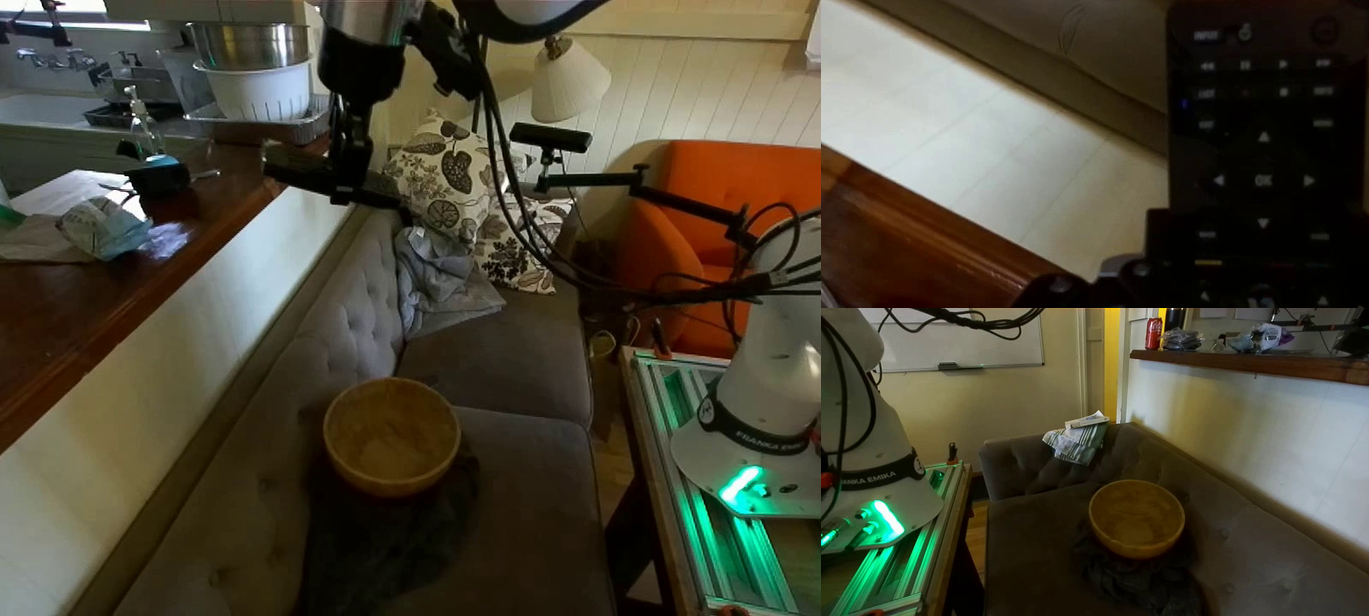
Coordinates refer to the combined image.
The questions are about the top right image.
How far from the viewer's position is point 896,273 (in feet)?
1.501

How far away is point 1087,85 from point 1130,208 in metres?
0.192

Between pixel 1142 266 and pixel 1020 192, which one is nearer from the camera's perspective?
pixel 1142 266

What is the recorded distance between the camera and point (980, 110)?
2.356 ft

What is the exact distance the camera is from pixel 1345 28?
0.129 m

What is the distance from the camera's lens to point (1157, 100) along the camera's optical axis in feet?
2.285

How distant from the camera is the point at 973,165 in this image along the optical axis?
0.631 meters

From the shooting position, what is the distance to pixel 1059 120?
756 mm

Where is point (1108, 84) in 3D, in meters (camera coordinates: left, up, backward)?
(-0.020, 0.095, -0.715)

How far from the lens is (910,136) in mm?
636

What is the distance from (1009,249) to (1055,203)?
0.599ft

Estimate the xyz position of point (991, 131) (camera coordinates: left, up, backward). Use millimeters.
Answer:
(130, 28, -688)

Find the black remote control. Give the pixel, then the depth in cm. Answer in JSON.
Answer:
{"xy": [1265, 152], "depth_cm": 13.8}

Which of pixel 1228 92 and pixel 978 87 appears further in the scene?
pixel 978 87

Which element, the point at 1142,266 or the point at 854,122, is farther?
the point at 854,122

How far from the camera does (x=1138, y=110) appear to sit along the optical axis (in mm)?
728

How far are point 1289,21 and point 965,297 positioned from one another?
1.268 feet

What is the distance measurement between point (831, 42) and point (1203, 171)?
713 mm
